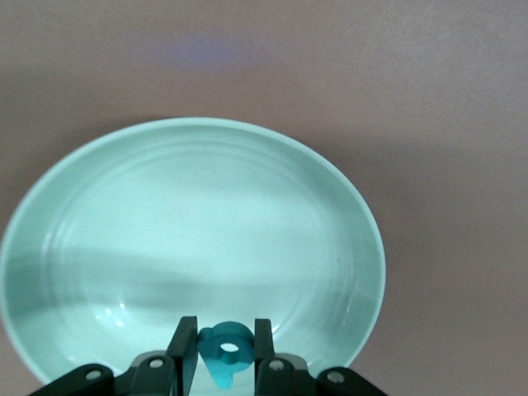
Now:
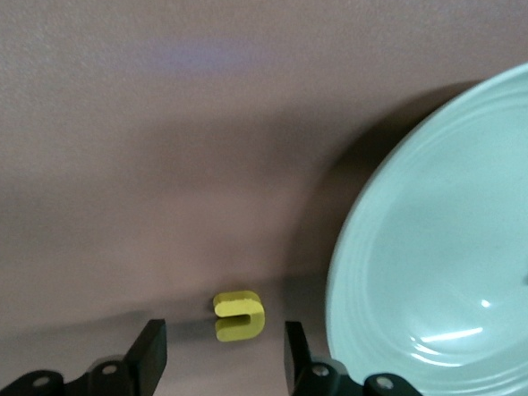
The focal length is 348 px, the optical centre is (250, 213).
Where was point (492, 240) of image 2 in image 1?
[202, 264]
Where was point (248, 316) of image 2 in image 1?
out of view
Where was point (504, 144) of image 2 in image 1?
[216, 183]
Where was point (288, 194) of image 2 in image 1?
[8, 165]
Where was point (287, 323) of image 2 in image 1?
on the gripper
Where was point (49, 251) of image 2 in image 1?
out of view
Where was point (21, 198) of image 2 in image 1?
out of view
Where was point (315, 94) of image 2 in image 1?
[42, 83]
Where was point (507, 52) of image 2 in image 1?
[232, 105]
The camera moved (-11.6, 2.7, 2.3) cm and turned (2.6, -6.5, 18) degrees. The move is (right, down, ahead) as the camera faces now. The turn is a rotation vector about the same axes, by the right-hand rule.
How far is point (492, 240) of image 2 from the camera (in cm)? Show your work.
Same point in image 1: (202, 264)
Lens distortion: small
With the camera's turn undone = (202, 264) rotated by (-2.6, 6.5, -18) degrees = (261, 286)
Shift in x = 261 - 492 = -231 px
Pixels from centre = 261 - 250 = 11 px
Depth = (focal length × move right - pixels from centre × move ahead) / shift = (348 × (-11.6) - 11 × 2.3) / (-231) = (-4036.8 - 25.3) / (-231) = -4062.1 / (-231) = 17.6 cm
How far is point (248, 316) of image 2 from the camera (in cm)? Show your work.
Same point in image 1: out of view, so can't triangulate
Depth by eye ≈ 17.1 cm
